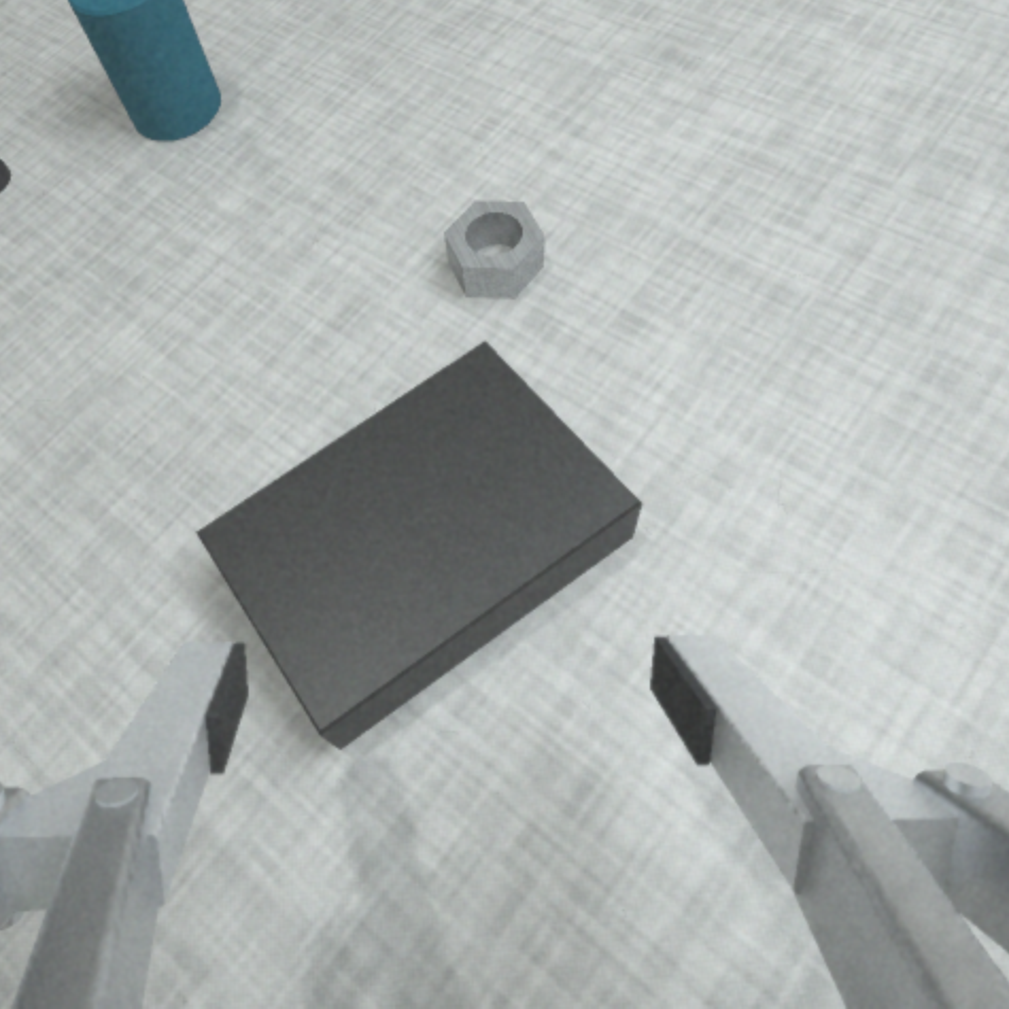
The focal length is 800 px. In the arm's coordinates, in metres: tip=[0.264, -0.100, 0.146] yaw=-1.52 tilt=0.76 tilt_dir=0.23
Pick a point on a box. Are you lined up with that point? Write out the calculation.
Box: at (417, 540)
Going straight down, the gripper lands at: (475, 728)
Error right in the image ≈ -0.009 m
Error up in the image ≈ 0.040 m
Image right, in the arm's axes = (cos(yaw), sin(yaw)) = (cos(-1.52), sin(-1.52)) = (0.051, -0.999)
Image up, in the arm's axes = (-sin(yaw), cos(yaw)) = (0.999, 0.051)
Move = error right · image right + error up · image up = -0.009 · (0.051, -0.999) + 0.040 · (0.999, 0.051) = (0.040, 0.011) m
Target = tip + move = (0.264, -0.100) + (0.040, 0.011) = (0.304, -0.089) m
Distance to move = √(0.040² + 0.011²) = 0.041 m
Lined up (within 0.02 m)? 0.041 ≥ 0.02, so no
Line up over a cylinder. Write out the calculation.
Cylinder: at (151, 58)
Going straight down, the gripper lands at: (475, 728)
Error right in the image ≈ -0.093 m
Error up in the image ≈ 0.216 m
Image right, in the arm's axes = (cos(yaw), sin(yaw)) = (cos(-1.52), sin(-1.52)) = (0.051, -0.999)
Image up, in the arm's axes = (-sin(yaw), cos(yaw)) = (0.999, 0.051)
Move = error right · image right + error up · image up = -0.093 · (0.051, -0.999) + 0.216 · (0.999, 0.051) = (0.211, 0.104) m
Target = tip + move = (0.264, -0.100) + (0.211, 0.104) = (0.475, 0.004) m
Distance to move = √(0.211² + 0.104²) = 0.235 m
Lined up before the move (within 0.02 m)? 0.235 ≥ 0.02, so no
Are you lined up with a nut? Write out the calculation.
Nut: at (489, 232)
Going straight down, the gripper lands at: (475, 728)
Error right in the image ≈ 0.014 m
Error up in the image ≈ 0.148 m
Image right, in the arm's axes = (cos(yaw), sin(yaw)) = (cos(-1.52), sin(-1.52)) = (0.051, -0.999)
Image up, in the arm's axes = (-sin(yaw), cos(yaw)) = (0.999, 0.051)
Move = error right · image right + error up · image up = 0.014 · (0.051, -0.999) + 0.148 · (0.999, 0.051) = (0.149, -0.006) m
Target = tip + move = (0.264, -0.100) + (0.149, -0.006) = (0.413, -0.106) m
Distance to move = √(0.149² + (-0.006)²) = 0.149 m
Lined up (within 0.02 m)? 0.149 ≥ 0.02, so no
